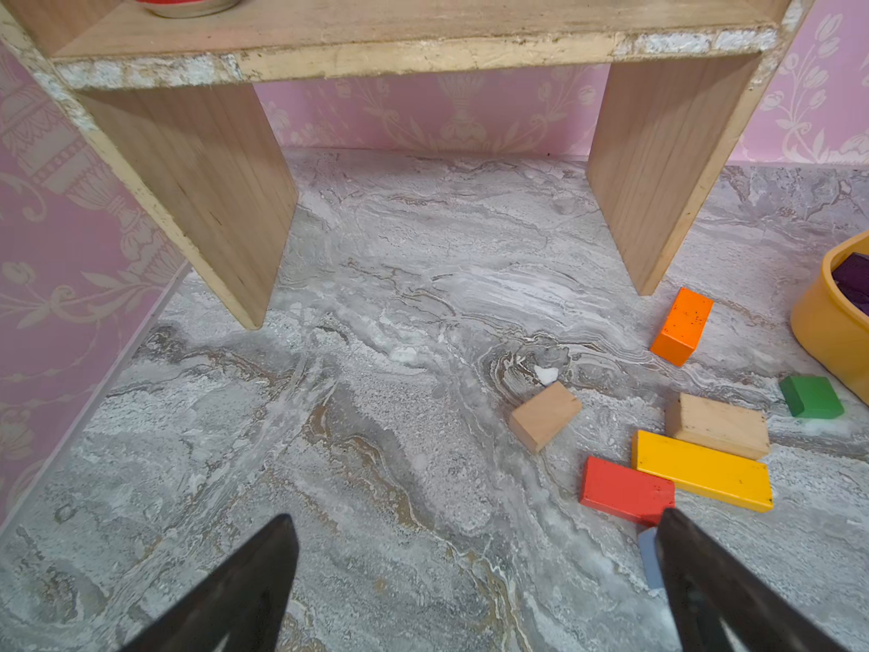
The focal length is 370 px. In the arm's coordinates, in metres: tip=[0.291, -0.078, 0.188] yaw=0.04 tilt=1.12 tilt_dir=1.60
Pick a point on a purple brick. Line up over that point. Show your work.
Purple brick: at (860, 273)
Spot straight below the gripper: (471, 580)
Offset right in the picture: about 0.335 m
Offset up in the picture: about 0.204 m
Picture right, in the arm's axes = (cos(yaw), sin(yaw)) = (cos(0.04), sin(0.04)) = (0.999, 0.040)
Picture up, in the arm's axes = (-sin(yaw), cos(yaw)) = (-0.040, 0.999)
Move = offset right * picture right + offset up * picture up = 0.335 * (0.999, 0.040) + 0.204 * (-0.040, 0.999) = (0.327, 0.217) m
New position = tip + move = (0.291, -0.078) + (0.327, 0.217) = (0.618, 0.139) m
Length of the move = sqrt(0.327^2 + 0.217^2) = 0.392 m
Lined up to begin with (within 0.02 m)? 0.392 >= 0.02, so no
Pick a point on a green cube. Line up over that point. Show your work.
Green cube: at (810, 395)
Spot straight below the gripper: (471, 580)
Offset right in the picture: about 0.269 m
Offset up in the picture: about 0.113 m
Picture right, in the arm's axes = (cos(yaw), sin(yaw)) = (cos(0.04), sin(0.04)) = (0.999, 0.040)
Picture up, in the arm's axes = (-sin(yaw), cos(yaw)) = (-0.040, 0.999)
Move = offset right * picture right + offset up * picture up = 0.269 * (0.999, 0.040) + 0.113 * (-0.040, 0.999) = (0.264, 0.124) m
New position = tip + move = (0.291, -0.078) + (0.264, 0.124) = (0.555, 0.046) m
Length of the move = sqrt(0.264^2 + 0.124^2) = 0.292 m
Lined up to begin with (within 0.02 m)? 0.292 >= 0.02, so no
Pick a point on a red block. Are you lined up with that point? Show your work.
Red block: at (621, 492)
Spot straight below the gripper: (471, 580)
Offset right in the picture: about 0.103 m
Offset up in the picture: about 0.046 m
Picture right, in the arm's axes = (cos(yaw), sin(yaw)) = (cos(0.04), sin(0.04)) = (0.999, 0.040)
Picture up, in the arm's axes = (-sin(yaw), cos(yaw)) = (-0.040, 0.999)
Move = offset right * picture right + offset up * picture up = 0.103 * (0.999, 0.040) + 0.046 * (-0.040, 0.999) = (0.101, 0.050) m
New position = tip + move = (0.291, -0.078) + (0.101, 0.050) = (0.392, -0.028) m
Length of the move = sqrt(0.101^2 + 0.050^2) = 0.113 m
Lined up (within 0.02 m)? 0.113 >= 0.02, so no
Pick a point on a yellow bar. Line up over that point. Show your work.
Yellow bar: at (730, 478)
Spot straight below the gripper: (471, 580)
Offset right in the picture: about 0.181 m
Offset up in the picture: about 0.055 m
Picture right, in the arm's axes = (cos(yaw), sin(yaw)) = (cos(0.04), sin(0.04)) = (0.999, 0.040)
Picture up, in the arm's axes = (-sin(yaw), cos(yaw)) = (-0.040, 0.999)
Move = offset right * picture right + offset up * picture up = 0.181 * (0.999, 0.040) + 0.055 * (-0.040, 0.999) = (0.179, 0.062) m
New position = tip + move = (0.291, -0.078) + (0.179, 0.062) = (0.470, -0.016) m
Length of the move = sqrt(0.179^2 + 0.062^2) = 0.189 m
Lined up to begin with (within 0.02 m)? 0.189 >= 0.02, so no
